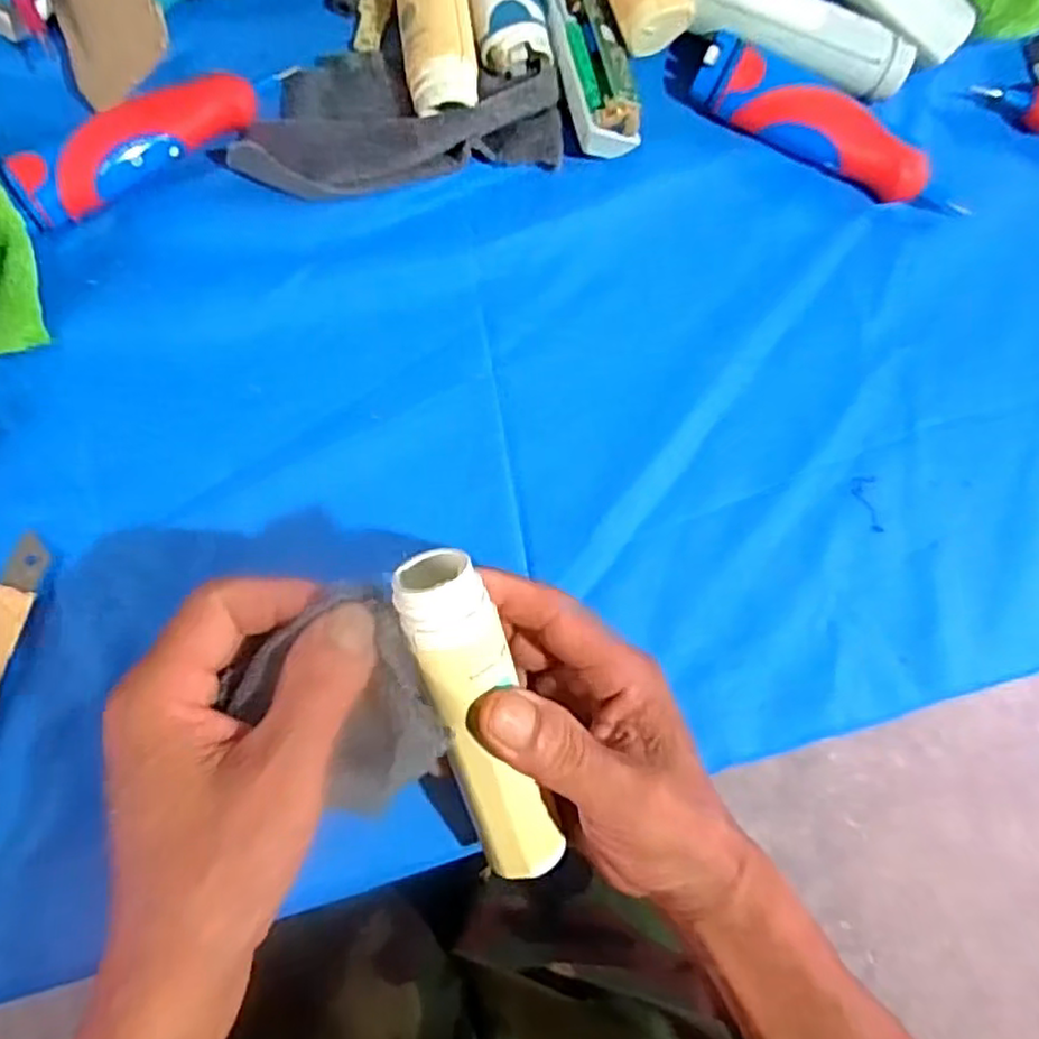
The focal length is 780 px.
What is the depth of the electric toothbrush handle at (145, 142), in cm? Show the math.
Edges: (16, 201), (254, 89)
Real span ≈ 12.1 cm
Apparent span = √((254 − 16)² + (201 − 89)²) = 263 px
Depth = focal length × real span / apparent span = 780 × 12.1 / 263 = 35.9 cm
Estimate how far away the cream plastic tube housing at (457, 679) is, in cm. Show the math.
Edges: (425, 552), (542, 877)
Real span ≈ 12.9 cm
Apparent span = √((542 − 425)² + (877 − 552)²) = 345 px
Depth = focal length × real span / apparent span = 780 × 12.9 / 345 = 29.2 cm
